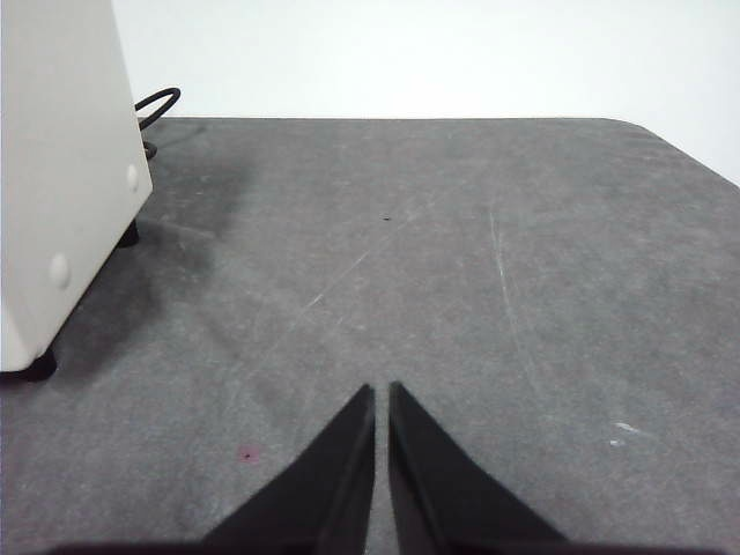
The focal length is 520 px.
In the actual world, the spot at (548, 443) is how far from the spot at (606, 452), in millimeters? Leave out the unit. 28
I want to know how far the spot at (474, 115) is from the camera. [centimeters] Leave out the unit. 69.7
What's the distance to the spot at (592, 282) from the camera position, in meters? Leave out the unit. 0.383
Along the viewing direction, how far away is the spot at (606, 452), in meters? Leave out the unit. 0.257
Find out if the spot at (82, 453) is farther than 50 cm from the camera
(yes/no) no
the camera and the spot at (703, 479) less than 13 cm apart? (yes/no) no
